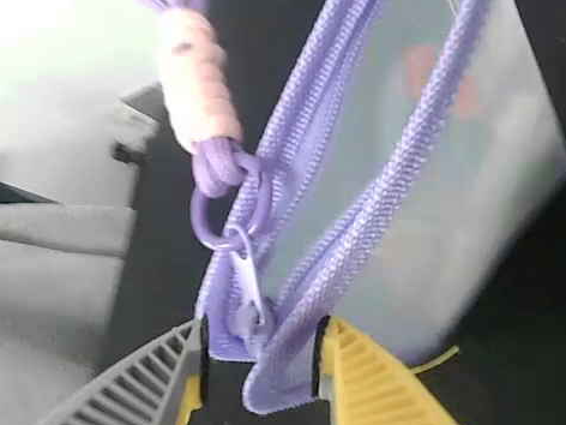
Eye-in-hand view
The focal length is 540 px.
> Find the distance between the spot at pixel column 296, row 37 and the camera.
Around 50.2 centimeters.
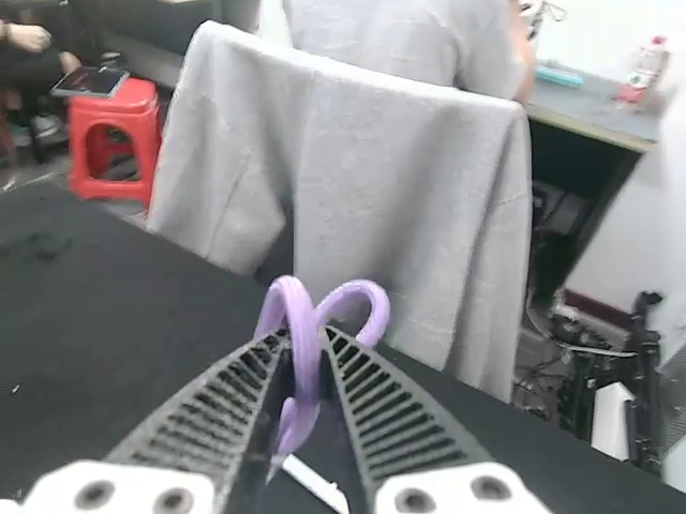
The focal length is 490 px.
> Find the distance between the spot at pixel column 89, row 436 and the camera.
Around 43.4 centimeters.
